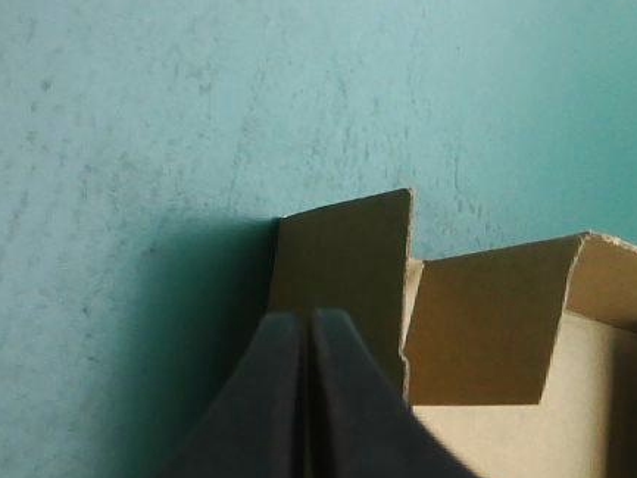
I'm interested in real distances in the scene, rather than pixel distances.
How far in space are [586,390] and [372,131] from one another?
0.807ft

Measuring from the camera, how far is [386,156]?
40.9 centimetres

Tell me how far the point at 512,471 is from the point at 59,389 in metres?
0.29

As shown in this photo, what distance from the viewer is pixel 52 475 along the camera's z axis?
0.900 ft

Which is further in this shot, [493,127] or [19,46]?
[493,127]

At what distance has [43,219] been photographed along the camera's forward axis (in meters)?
0.28

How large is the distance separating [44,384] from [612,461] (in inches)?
16.13

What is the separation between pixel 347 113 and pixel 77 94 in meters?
0.15

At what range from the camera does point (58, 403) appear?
0.28 meters

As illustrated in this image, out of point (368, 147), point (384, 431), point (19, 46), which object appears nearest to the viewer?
point (384, 431)

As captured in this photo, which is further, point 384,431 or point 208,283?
point 208,283

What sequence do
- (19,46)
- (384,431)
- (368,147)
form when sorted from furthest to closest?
(368,147), (19,46), (384,431)

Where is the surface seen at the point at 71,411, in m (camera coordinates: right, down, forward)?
(-0.093, 0.065, 0.280)

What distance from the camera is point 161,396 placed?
306mm

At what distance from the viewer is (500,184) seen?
482 millimetres

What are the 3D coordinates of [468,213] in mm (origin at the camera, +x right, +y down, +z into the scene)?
(93, -16, 456)

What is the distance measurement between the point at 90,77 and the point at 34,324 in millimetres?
100

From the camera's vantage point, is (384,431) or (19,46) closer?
(384,431)

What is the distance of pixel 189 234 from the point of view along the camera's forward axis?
12.56 inches

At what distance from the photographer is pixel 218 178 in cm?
33.1

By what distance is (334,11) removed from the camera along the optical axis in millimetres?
389

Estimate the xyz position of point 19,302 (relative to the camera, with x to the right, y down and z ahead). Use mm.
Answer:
(-110, 23, 268)

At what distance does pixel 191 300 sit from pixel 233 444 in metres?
0.24
